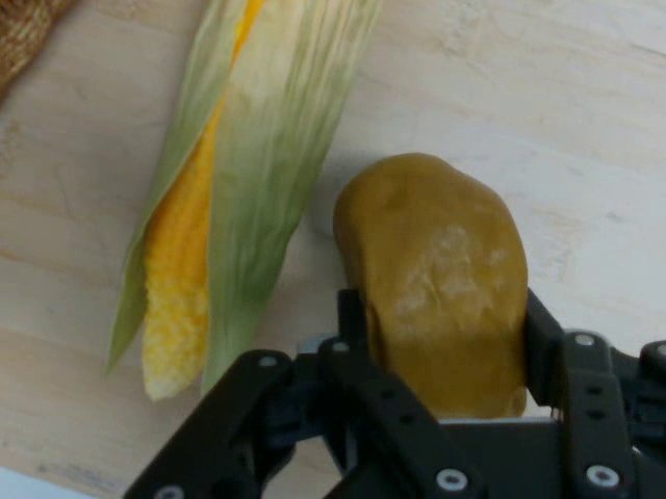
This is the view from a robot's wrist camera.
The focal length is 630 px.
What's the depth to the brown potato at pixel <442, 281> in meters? 0.16 meters
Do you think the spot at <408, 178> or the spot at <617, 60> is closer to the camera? the spot at <408, 178>
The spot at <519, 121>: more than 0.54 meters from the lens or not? no
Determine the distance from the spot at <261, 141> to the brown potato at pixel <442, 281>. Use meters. 0.07 meters
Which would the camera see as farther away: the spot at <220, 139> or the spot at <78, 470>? the spot at <78, 470>
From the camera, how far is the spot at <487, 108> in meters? 0.24 meters
